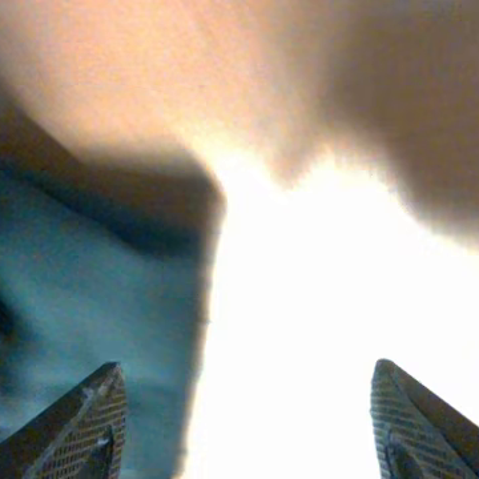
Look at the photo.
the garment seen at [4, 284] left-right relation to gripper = left
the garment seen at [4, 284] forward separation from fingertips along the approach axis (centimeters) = 9.4
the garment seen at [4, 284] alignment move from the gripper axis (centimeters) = left: 10.8; down: 2.8
